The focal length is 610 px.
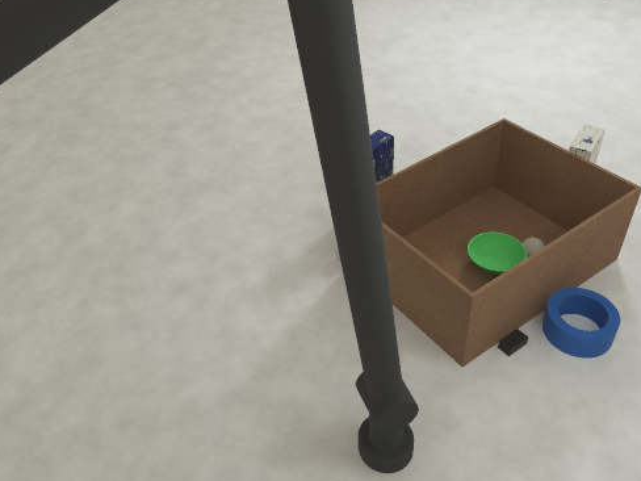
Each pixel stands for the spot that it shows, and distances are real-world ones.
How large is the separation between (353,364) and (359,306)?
0.394m

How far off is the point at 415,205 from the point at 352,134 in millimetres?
731

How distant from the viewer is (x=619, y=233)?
1.112 metres

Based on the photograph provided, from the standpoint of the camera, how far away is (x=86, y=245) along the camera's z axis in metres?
1.296

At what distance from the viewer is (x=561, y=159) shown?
1168 mm

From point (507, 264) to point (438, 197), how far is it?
0.625 feet

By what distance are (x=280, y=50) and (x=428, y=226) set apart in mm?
948

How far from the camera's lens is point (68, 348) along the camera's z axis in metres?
1.091

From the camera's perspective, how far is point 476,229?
1.256m

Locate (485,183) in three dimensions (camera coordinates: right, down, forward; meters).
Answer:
(0.354, -0.123, 1.327)

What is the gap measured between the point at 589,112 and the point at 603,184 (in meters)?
0.515

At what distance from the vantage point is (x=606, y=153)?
1.423 meters

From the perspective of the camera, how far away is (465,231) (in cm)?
125.3

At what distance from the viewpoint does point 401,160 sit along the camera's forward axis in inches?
57.08

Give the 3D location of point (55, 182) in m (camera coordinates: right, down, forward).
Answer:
(-0.657, -0.144, 1.476)

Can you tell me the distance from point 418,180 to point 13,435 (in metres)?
0.831

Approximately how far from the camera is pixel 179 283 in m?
1.197

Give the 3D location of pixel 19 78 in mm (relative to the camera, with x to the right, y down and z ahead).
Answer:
(-982, -528, 1917)
